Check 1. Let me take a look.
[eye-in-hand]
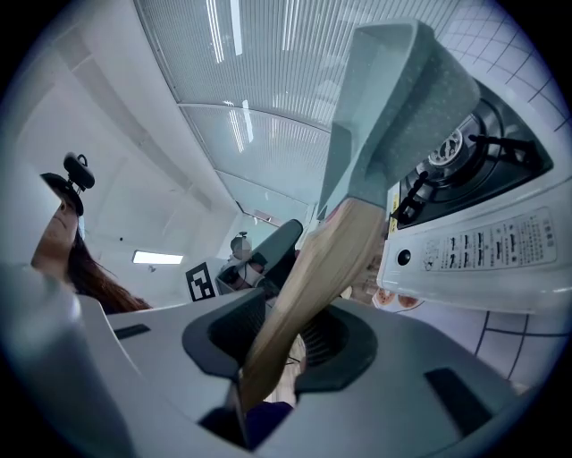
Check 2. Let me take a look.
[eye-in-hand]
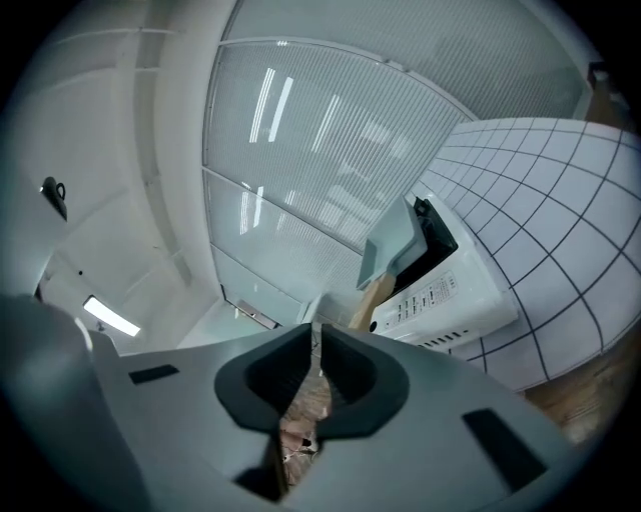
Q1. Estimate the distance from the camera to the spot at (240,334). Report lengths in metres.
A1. 2.91 m

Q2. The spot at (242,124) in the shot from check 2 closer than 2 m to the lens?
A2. yes

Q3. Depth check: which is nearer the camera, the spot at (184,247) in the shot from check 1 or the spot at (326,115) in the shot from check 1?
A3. the spot at (326,115) in the shot from check 1

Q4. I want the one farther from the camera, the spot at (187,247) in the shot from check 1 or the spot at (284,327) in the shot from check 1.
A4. the spot at (187,247) in the shot from check 1

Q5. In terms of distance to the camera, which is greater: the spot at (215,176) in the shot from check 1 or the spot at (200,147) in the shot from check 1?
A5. the spot at (215,176) in the shot from check 1

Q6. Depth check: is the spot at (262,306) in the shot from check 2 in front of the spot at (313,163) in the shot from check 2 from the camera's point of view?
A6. no

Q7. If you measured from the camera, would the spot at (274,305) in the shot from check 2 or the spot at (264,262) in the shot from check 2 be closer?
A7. the spot at (264,262) in the shot from check 2

